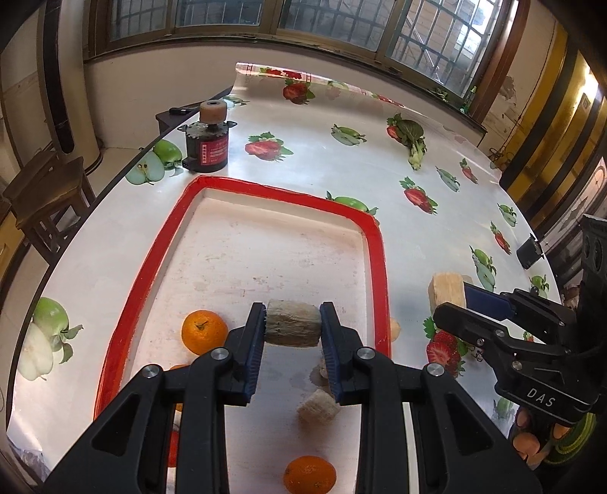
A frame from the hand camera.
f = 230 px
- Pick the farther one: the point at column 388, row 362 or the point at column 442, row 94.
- the point at column 442, row 94
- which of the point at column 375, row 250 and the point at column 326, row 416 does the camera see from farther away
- the point at column 375, row 250
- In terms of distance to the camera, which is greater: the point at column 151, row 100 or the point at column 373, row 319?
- the point at column 151, row 100
